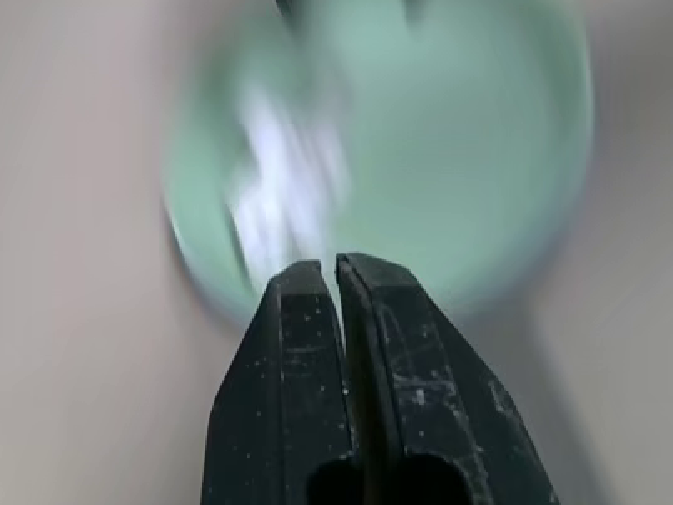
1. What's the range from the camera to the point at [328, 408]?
About 6.8 cm
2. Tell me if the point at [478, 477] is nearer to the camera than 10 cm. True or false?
True
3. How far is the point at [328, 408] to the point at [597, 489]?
About 19.3 cm
